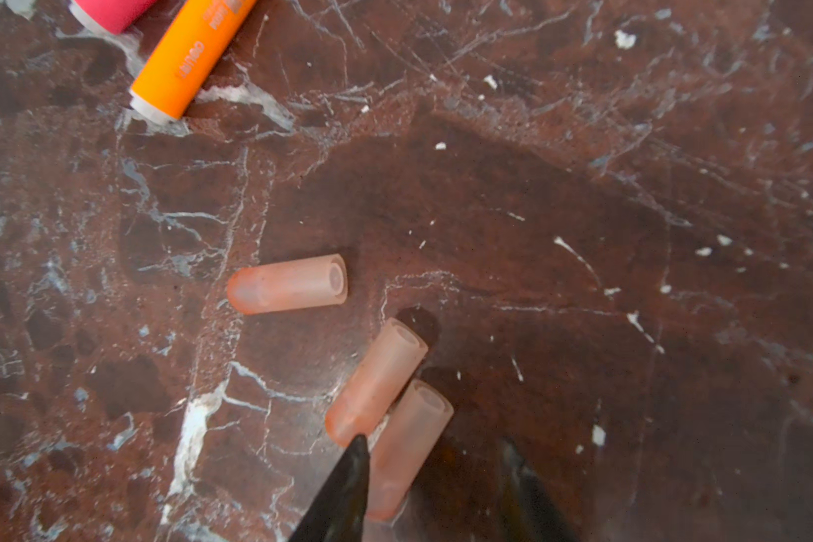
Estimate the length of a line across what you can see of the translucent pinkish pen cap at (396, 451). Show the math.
Real size ≈ 1.6 cm
Endpoints: (378, 441), (422, 465)
Apparent size = √((422 − 378)² + (465 − 441)²) = 50 px
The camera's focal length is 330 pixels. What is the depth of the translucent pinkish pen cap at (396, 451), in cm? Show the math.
Depth = focal length × real size ÷ apparent size = 330 × 1.6 ÷ 50 = 10.6 cm
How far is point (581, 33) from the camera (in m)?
0.11
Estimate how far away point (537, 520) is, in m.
0.06
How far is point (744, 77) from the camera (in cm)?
9.9
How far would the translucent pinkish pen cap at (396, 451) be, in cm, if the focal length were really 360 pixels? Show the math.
Depth = focal length × real size ÷ apparent size = 360 × 1.6 ÷ 50 = 11.5 cm
